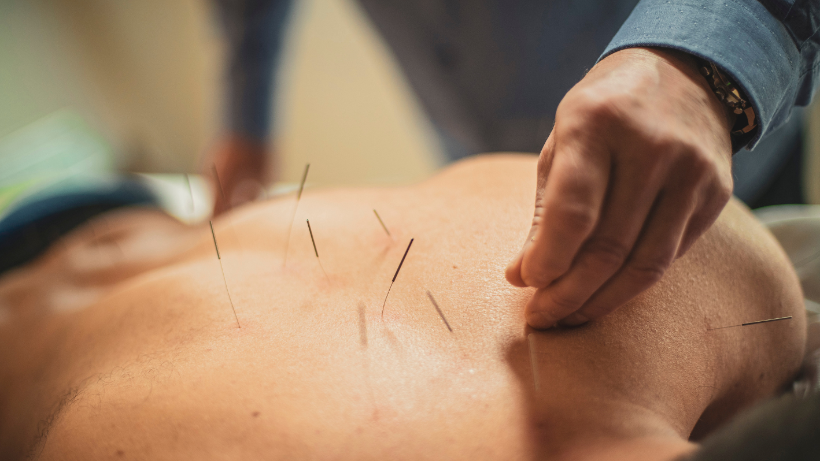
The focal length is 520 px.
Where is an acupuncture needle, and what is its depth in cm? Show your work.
Position in the image: (223, 274)
Edges: (209, 221), (239, 327)
Apparent size = √((239 − 209)² + (327 − 221)²) = 110 px
True size ≈ 5.2 cm
Distance from the camera = focal length × true size ÷ apparent size = 520 × 5.2 ÷ 110 = 24.6 cm
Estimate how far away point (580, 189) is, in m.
0.159
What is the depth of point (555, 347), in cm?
19.1
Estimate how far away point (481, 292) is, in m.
0.211
